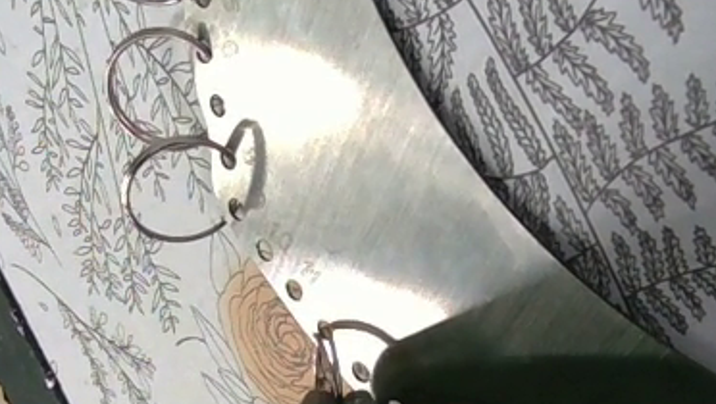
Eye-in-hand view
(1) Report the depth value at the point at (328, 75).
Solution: 137 mm
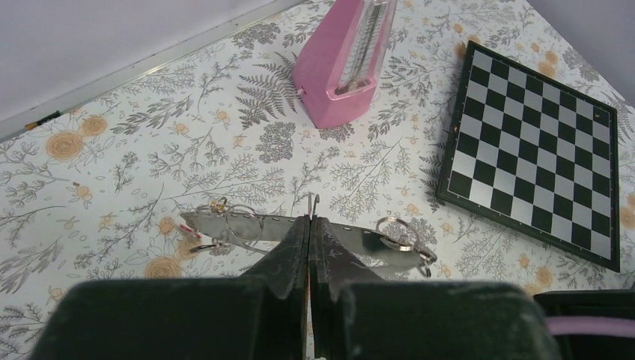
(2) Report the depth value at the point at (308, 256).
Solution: 95 mm
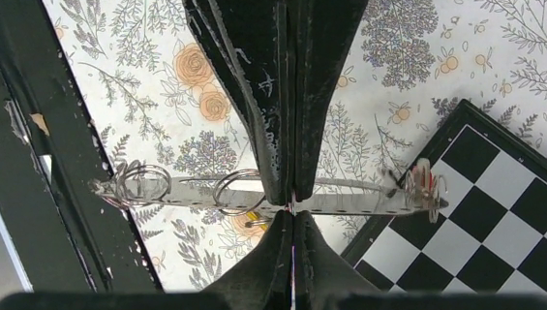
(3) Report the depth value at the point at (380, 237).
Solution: 351 mm
